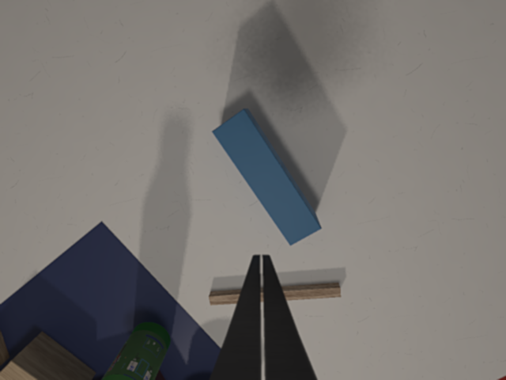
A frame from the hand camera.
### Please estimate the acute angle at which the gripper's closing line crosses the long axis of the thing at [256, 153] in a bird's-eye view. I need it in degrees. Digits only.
57

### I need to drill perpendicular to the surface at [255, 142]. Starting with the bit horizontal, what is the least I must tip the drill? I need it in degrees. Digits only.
90

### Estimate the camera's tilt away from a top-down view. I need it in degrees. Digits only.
17

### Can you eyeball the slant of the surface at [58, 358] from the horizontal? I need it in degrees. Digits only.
90

